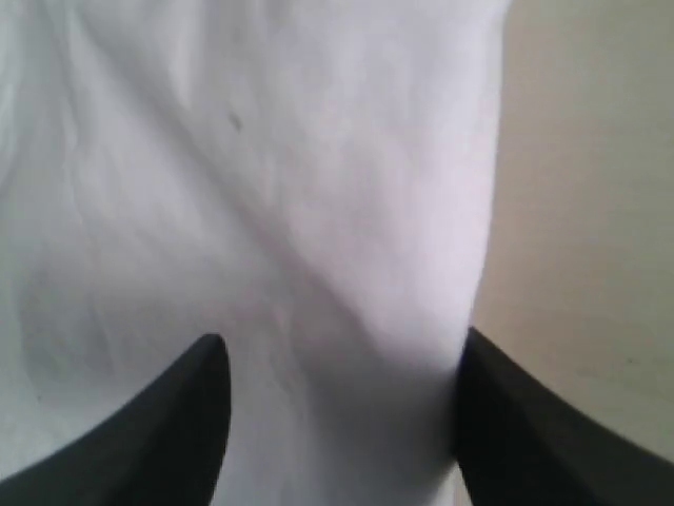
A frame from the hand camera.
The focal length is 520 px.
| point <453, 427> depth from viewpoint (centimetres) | 12 |
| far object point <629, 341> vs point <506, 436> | point <629, 341> |
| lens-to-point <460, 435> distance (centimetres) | 11 |
